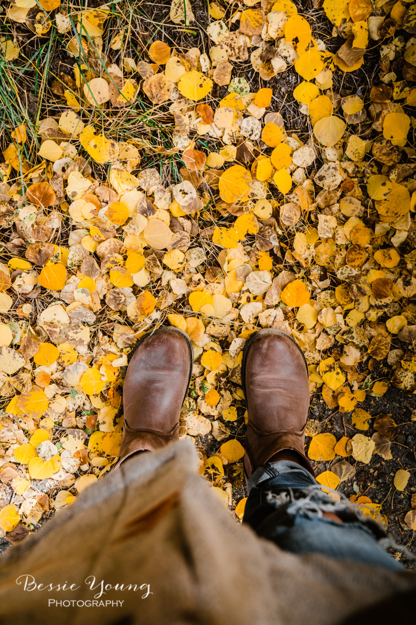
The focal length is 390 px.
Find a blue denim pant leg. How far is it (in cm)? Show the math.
Pixel: (304, 520)
Edges: (248, 484), (403, 567)
Apparent span = √((403 - 248)² + (567 - 484)²) = 176 px
True span ≈ 18.4 cm
Depth = focal length × true span / apparent span = 390 × 18.4 / 176 = 40.8 cm
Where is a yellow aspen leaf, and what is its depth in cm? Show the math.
Pixel: (235, 184)
Edges: (227, 203), (241, 165)
Apparent span = √((241 - 227)² + (203 - 165)²) = 40 px
True span ≈ 6.2 cm
Depth = focal length × true span / apparent span = 390 × 6.2 / 40 = 60.5 cm
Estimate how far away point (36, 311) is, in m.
0.619
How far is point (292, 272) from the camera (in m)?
0.616
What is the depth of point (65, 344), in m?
0.618
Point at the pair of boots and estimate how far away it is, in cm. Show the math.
Pixel: (259, 387)
Edges: (124, 389), (308, 402)
Apparent span = √((308 - 124)² + (402 - 389)²) = 184 px
True span ≈ 29.2 cm
Depth = focal length × true span / apparent span = 390 × 29.2 / 184 = 61.9 cm
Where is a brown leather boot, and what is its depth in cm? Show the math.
Pixel: (275, 398)
Edges: (274, 329), (275, 453)
Apparent span = √((275 - 274)² + (453 - 329)²) = 124 px
True span ≈ 19.6 cm
Depth = focal length × true span / apparent span = 390 × 19.6 / 124 = 61.6 cm
